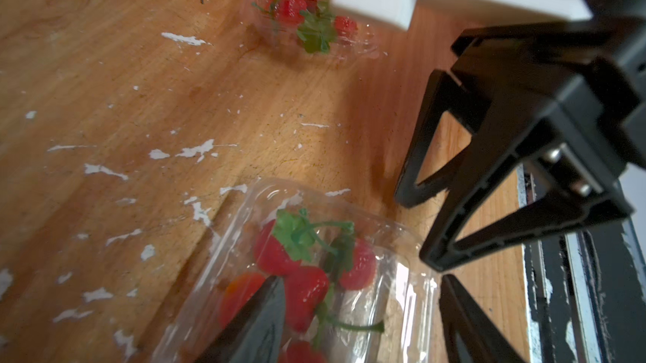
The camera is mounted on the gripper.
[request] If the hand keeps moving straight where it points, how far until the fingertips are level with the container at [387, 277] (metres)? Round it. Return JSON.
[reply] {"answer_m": 0.04}
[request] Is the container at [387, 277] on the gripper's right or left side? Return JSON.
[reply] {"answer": "right"}
